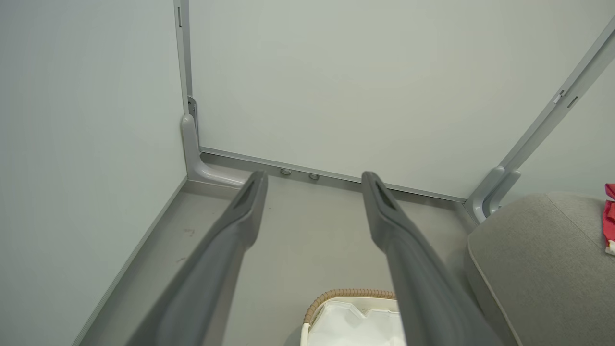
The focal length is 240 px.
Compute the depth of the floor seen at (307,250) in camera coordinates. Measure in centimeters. Its depth is about 62 centimeters.
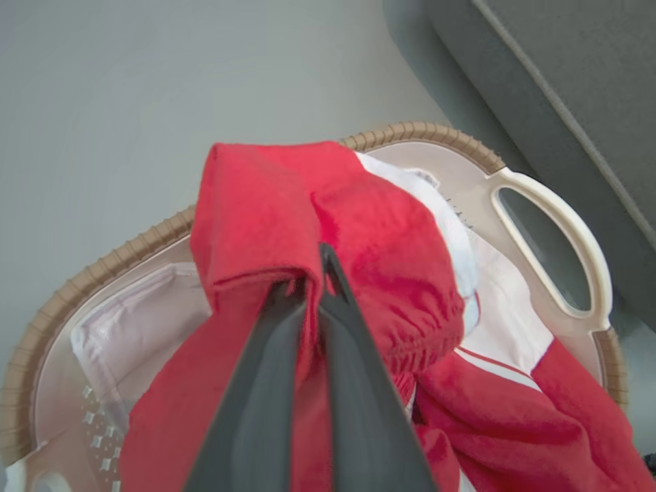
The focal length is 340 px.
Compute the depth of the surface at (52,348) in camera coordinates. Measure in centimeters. Its depth is about 13 centimeters.
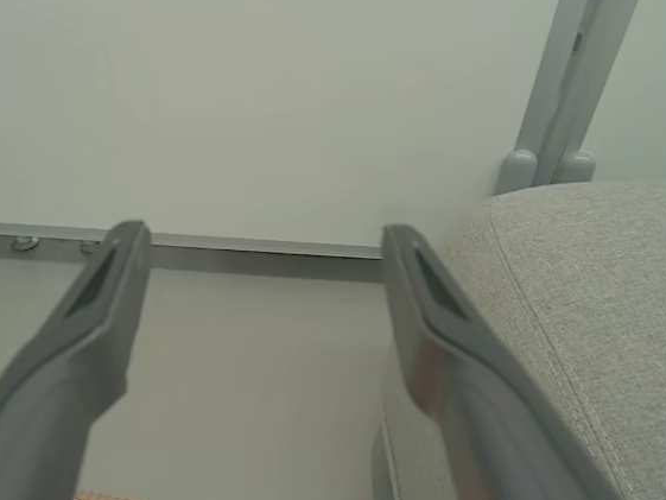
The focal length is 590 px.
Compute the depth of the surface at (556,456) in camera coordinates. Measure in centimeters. Its depth is about 7 centimeters.
